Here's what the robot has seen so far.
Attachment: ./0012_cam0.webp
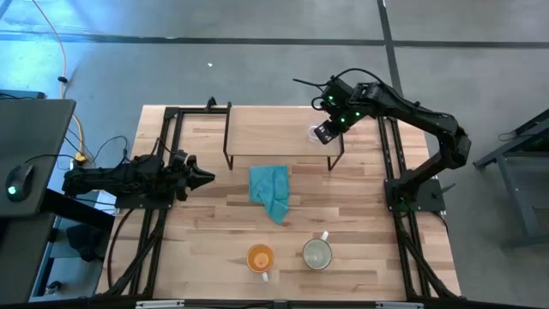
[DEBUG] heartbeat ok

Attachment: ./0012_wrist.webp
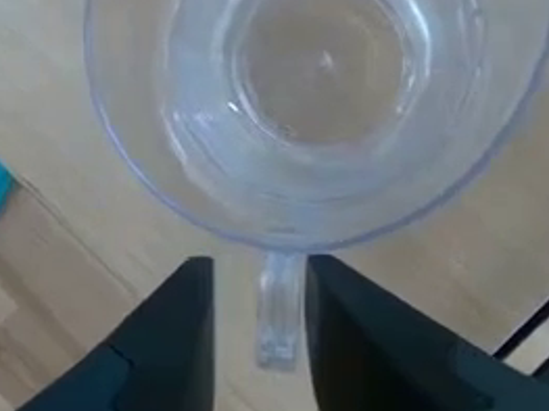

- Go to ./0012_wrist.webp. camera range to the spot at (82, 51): 7.5 inches.
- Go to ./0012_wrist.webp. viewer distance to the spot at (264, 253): 7.6 inches.
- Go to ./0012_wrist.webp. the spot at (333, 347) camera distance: 3.6 inches.
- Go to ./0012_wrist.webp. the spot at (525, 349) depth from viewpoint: 7.2 inches.
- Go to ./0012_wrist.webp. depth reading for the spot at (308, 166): 7.2 inches.
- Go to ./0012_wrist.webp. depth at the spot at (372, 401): 3.1 inches.
